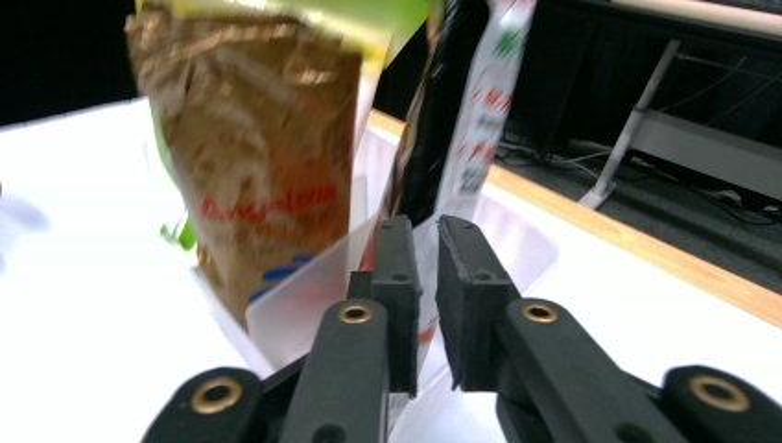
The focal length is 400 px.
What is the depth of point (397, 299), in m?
0.077
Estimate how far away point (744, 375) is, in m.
0.257
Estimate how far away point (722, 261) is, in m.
1.381
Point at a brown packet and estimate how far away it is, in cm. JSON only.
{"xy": [248, 80], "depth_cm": 14.2}
